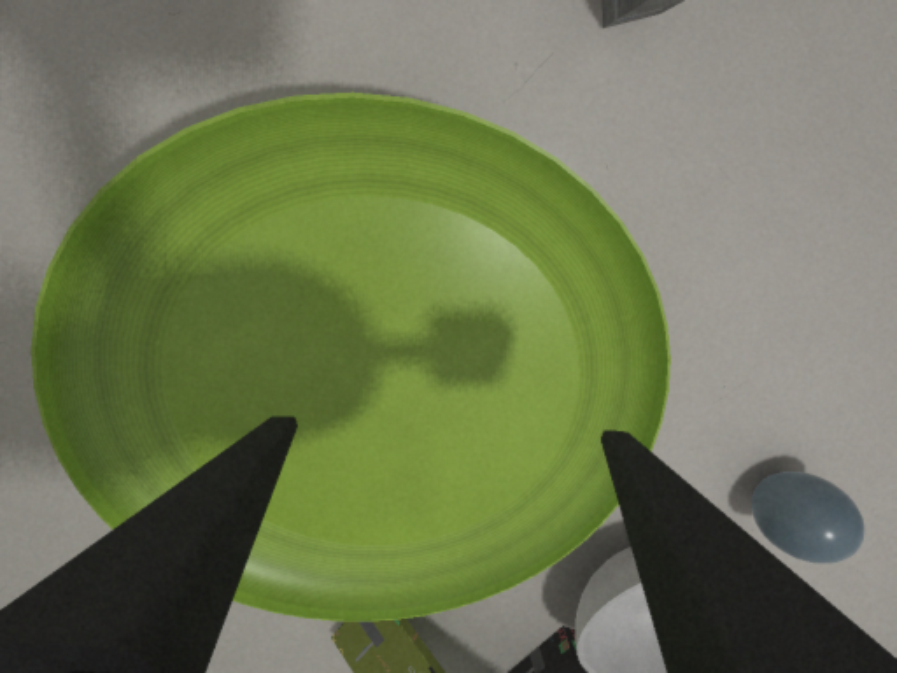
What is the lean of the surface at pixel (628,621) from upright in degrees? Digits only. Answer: 50
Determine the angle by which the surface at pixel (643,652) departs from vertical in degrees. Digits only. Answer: 27
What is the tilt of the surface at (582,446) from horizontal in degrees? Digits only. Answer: 24
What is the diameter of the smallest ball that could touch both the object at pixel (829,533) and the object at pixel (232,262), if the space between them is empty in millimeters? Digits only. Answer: 80
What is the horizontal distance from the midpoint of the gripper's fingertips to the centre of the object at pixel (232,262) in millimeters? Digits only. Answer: 34
